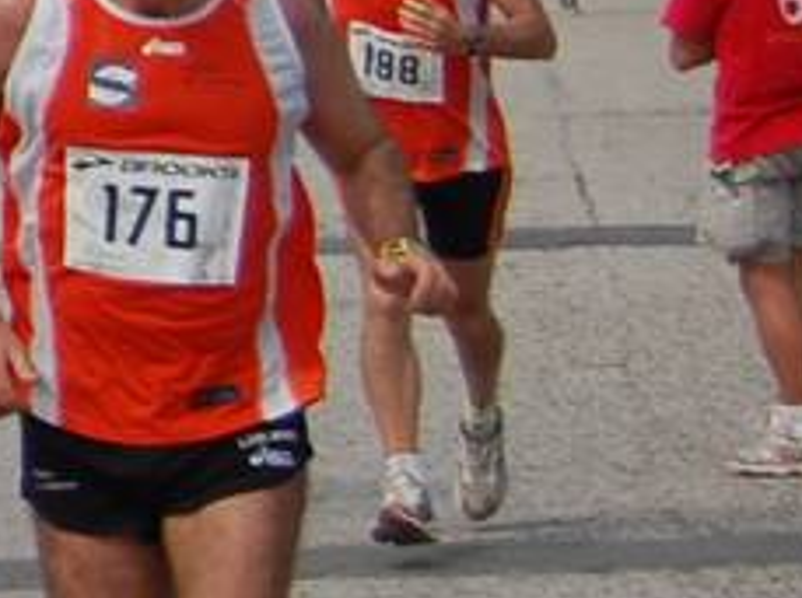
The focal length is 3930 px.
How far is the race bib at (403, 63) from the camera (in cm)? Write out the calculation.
Endpoints: (353, 63), (446, 63)
Actual span ~ 23.6 cm
Apparent span = 446 - 353 = 93 px
Depth = focal length * actual span / apparent span = 3930 * 23.6 / 93 = 997.3 cm
